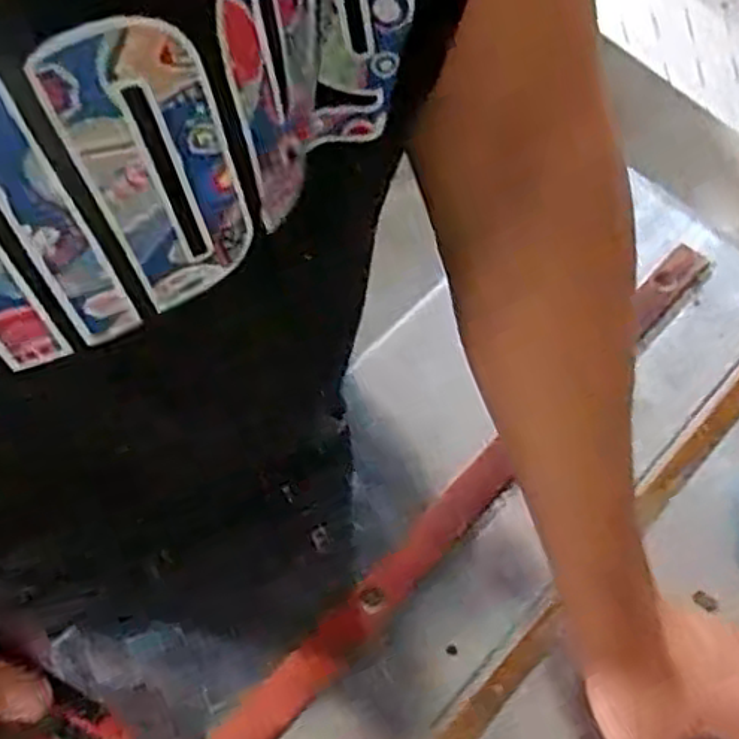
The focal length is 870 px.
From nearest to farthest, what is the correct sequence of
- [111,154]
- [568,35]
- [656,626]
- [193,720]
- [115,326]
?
[111,154] < [115,326] < [568,35] < [656,626] < [193,720]

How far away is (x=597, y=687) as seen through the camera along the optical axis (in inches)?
17.28

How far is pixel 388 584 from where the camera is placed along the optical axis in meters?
0.583

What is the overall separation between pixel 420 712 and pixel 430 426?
24.2 centimetres

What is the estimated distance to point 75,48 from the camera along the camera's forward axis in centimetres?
21.5

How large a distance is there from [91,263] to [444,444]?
422 millimetres

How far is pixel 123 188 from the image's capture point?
0.814ft

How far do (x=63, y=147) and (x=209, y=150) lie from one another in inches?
1.58

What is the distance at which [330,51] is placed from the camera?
295 millimetres

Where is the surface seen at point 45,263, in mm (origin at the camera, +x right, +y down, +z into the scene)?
(-86, -27, 261)

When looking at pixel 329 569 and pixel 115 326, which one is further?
pixel 329 569

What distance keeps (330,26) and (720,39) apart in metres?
1.094

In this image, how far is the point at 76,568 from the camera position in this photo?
577 mm

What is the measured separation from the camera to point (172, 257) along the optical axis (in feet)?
0.924

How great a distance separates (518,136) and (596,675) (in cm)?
27.6

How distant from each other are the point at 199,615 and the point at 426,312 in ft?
0.865

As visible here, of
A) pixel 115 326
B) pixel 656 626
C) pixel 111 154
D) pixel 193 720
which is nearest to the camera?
pixel 111 154

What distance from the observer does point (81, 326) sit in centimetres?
28.4

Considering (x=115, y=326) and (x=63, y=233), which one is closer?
(x=63, y=233)

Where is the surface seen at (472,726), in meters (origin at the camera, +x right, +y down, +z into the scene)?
(0.063, 0.218, 0.511)

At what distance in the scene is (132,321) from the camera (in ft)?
0.952

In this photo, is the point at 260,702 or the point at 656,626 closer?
the point at 656,626

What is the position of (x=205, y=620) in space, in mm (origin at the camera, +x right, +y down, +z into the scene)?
(-103, 165, 577)
